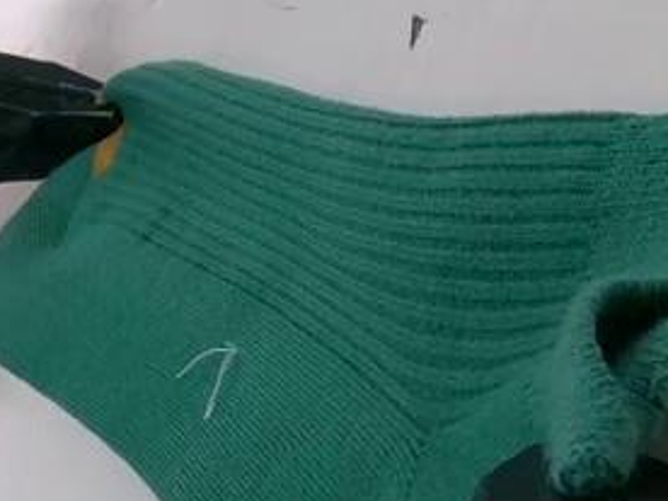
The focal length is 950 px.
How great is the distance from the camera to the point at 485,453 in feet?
0.39

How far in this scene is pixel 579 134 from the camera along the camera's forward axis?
0.412 feet

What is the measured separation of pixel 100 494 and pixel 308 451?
7.6 cm

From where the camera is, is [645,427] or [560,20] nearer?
[645,427]

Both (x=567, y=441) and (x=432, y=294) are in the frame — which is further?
(x=432, y=294)

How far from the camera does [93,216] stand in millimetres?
231

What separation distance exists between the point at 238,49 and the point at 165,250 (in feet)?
0.16

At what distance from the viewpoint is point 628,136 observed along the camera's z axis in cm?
12.0

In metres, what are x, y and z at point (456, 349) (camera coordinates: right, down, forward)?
(0.017, 0.014, 0.132)

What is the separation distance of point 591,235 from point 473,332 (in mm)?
22

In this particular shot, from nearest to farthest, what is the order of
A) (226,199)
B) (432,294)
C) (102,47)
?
(432,294) < (226,199) < (102,47)

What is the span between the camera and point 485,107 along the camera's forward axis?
0.489ft

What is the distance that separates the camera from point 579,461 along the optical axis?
7.7 cm

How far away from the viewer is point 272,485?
0.15 m

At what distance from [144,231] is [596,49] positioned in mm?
112

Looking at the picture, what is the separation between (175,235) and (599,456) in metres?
0.14

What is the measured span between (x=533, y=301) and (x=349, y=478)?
0.04 metres

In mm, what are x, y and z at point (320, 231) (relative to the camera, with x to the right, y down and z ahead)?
(-2, -3, 165)

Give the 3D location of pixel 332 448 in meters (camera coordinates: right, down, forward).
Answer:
(0.000, 0.030, 0.143)

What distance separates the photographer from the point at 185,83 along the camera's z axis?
0.22 metres

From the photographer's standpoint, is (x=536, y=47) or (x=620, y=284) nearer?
(x=620, y=284)

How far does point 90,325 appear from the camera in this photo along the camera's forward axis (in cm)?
21.1

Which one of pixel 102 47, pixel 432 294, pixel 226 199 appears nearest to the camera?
pixel 432 294
